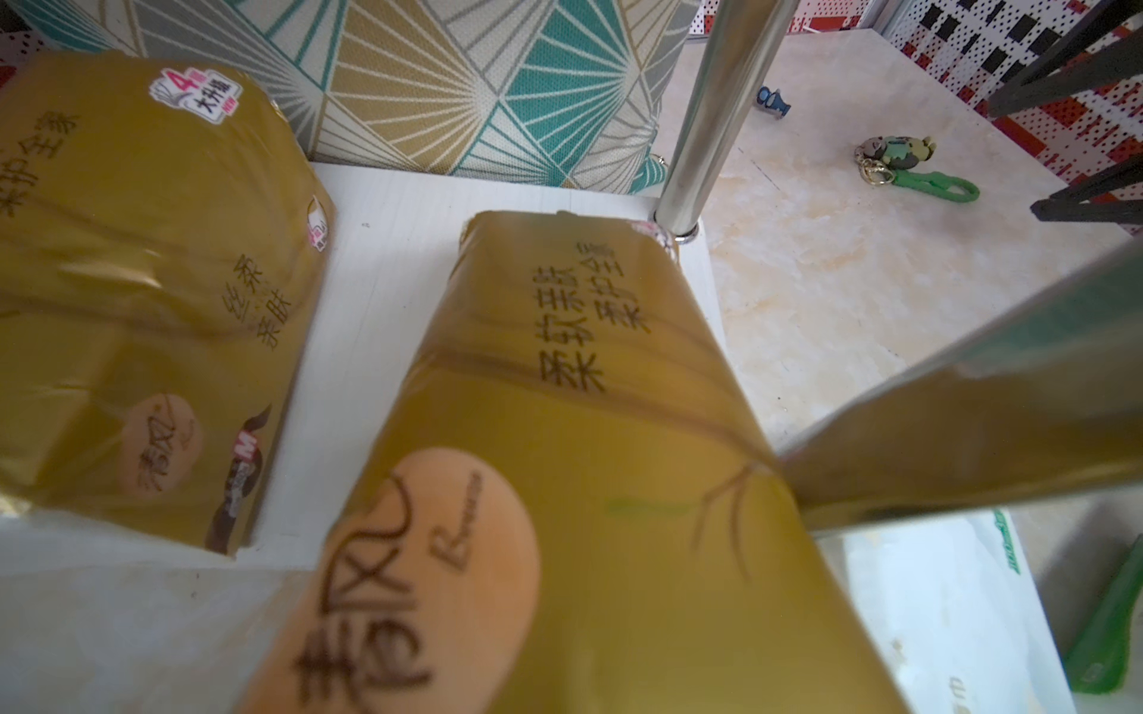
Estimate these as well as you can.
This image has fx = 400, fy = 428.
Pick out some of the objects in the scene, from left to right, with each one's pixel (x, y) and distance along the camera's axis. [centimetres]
geometric patterned cushion: [568, 93], 21.1 cm
small blue toy figurine: [771, 102], 42.2 cm
green strap keychain: [880, 160], 40.8 cm
green plastic handle: [938, 184], 40.6 cm
white tissue package: [951, 606], 16.6 cm

